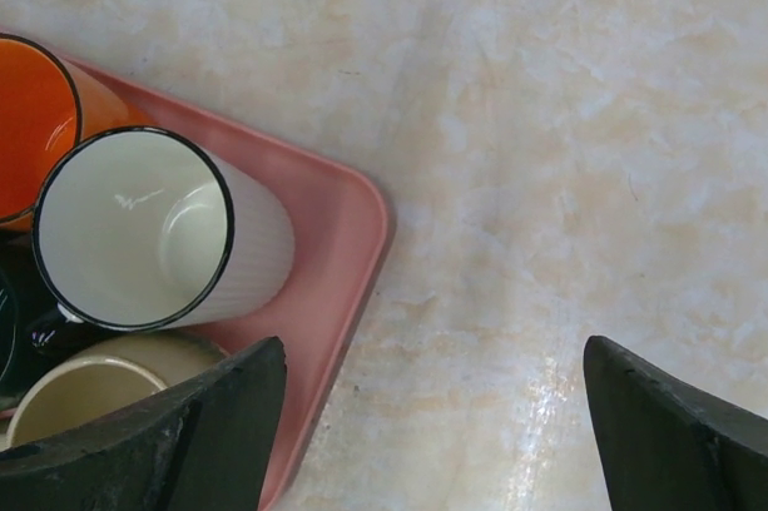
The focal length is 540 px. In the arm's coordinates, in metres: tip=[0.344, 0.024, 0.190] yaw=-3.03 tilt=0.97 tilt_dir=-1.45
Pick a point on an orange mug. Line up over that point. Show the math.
Orange mug: pixel (11, 107)
Going straight down, the gripper lands at: (445, 338)
Error right in the picture ≈ -0.228 m
Error up in the picture ≈ 0.121 m
Picture right, in the arm's axes = (cos(yaw), sin(yaw)) = (cos(-3.03), sin(-3.03)) = (-0.994, -0.111)
Picture up, in the arm's axes = (-sin(yaw), cos(yaw)) = (0.111, -0.994)
Move = error right × picture right + error up × picture up = -0.228 × (-0.994, -0.111) + 0.121 × (0.111, -0.994) = (0.240, -0.095) m
Target = tip + move = (0.344, 0.024) + (0.240, -0.095) = (0.584, -0.071) m
Length of the move = √(0.240² + (-0.095)²) = 0.258 m
Already lined up (within 0.02 m)? 0.258 ≥ 0.02, so no
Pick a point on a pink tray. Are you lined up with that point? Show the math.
Pink tray: pixel (332, 198)
Going straight down, the gripper lands at: (445, 338)
Error right in the picture ≈ -0.068 m
Error up in the picture ≈ 0.083 m
Picture right, in the arm's axes = (cos(yaw), sin(yaw)) = (cos(-3.03), sin(-3.03)) = (-0.994, -0.111)
Picture up, in the arm's axes = (-sin(yaw), cos(yaw)) = (0.111, -0.994)
Move = error right × picture right + error up × picture up = -0.068 × (-0.994, -0.111) + 0.083 × (0.111, -0.994) = (0.077, -0.075) m
Target = tip + move = (0.344, 0.024) + (0.077, -0.075) = (0.421, -0.051) m
Length of the move = √(0.077² + (-0.075)²) = 0.107 m
Lined up (within 0.02 m)? 0.107 ≥ 0.02, so no
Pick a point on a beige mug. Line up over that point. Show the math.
Beige mug: pixel (129, 367)
Going straight down, the gripper lands at: (445, 338)
Error right in the picture ≈ -0.135 m
Error up in the picture ≈ -0.012 m
Picture right, in the arm's axes = (cos(yaw), sin(yaw)) = (cos(-3.03), sin(-3.03)) = (-0.994, -0.111)
Picture up, in the arm's axes = (-sin(yaw), cos(yaw)) = (0.111, -0.994)
Move = error right × picture right + error up × picture up = -0.135 × (-0.994, -0.111) + (-0.012) × (0.111, -0.994) = (0.133, 0.027) m
Target = tip + move = (0.344, 0.024) + (0.133, 0.027) = (0.477, 0.051) m
Length of the move = √(0.133² + 0.027²) = 0.136 m
Already lined up (within 0.02 m)? 0.136 ≥ 0.02, so no
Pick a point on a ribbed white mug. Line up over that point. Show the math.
Ribbed white mug: pixel (162, 233)
Going straight down, the gripper lands at: (445, 338)
Error right in the picture ≈ -0.169 m
Error up in the picture ≈ 0.061 m
Picture right, in the arm's axes = (cos(yaw), sin(yaw)) = (cos(-3.03), sin(-3.03)) = (-0.994, -0.111)
Picture up, in the arm's axes = (-sin(yaw), cos(yaw)) = (0.111, -0.994)
Move = error right × picture right + error up × picture up = -0.169 × (-0.994, -0.111) + 0.061 × (0.111, -0.994) = (0.175, -0.042) m
Target = tip + move = (0.344, 0.024) + (0.175, -0.042) = (0.519, -0.018) m
Length of the move = √(0.175² + (-0.042)²) = 0.180 m
Already lined up (within 0.02 m)? 0.180 ≥ 0.02, so no
